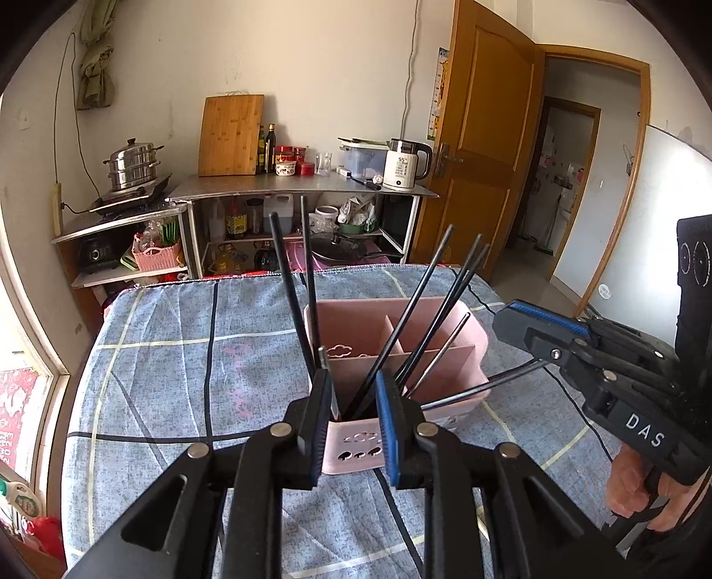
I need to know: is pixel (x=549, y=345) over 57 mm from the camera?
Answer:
yes
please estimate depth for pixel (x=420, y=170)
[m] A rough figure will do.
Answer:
The camera is separated from pixel (x=420, y=170) by 1.15 m.
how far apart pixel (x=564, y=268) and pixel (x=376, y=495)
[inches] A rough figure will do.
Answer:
The distance separating pixel (x=564, y=268) and pixel (x=376, y=495) is roughly 119 in.
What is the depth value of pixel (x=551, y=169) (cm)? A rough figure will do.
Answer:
Pixel (x=551, y=169) has a depth from the camera of 256 cm.
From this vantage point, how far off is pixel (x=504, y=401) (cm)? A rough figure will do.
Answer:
The camera sees pixel (x=504, y=401) at a depth of 32 cm.
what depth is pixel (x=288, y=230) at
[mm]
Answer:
The depth of pixel (x=288, y=230) is 1404 mm.
